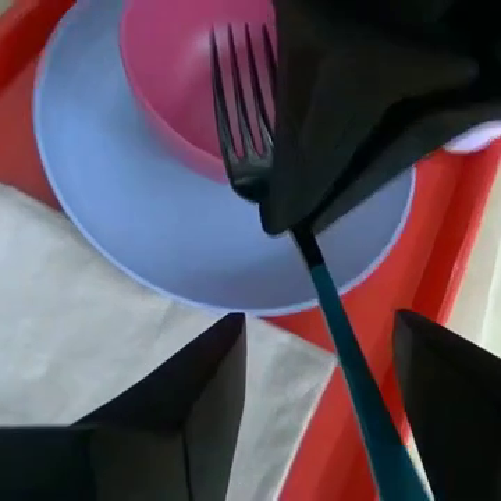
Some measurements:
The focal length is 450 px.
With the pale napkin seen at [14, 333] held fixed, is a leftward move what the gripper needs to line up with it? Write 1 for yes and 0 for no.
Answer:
1
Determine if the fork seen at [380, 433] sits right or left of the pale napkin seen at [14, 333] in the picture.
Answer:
right
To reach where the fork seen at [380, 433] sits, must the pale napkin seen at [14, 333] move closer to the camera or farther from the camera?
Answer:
closer
